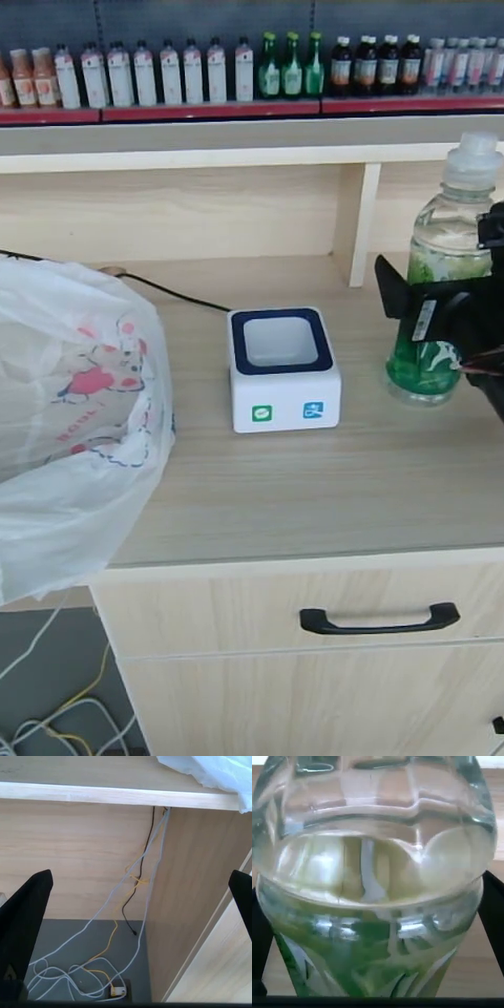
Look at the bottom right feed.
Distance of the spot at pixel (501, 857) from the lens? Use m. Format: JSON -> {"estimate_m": 0.423}
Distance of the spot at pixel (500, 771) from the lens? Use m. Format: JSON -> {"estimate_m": 0.342}
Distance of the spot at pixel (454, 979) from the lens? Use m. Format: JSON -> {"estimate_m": 0.220}
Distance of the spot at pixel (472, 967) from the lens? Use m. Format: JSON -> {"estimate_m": 0.232}
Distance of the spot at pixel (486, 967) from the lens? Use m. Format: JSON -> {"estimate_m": 0.232}
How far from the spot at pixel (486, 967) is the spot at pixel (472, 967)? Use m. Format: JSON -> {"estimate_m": 0.014}
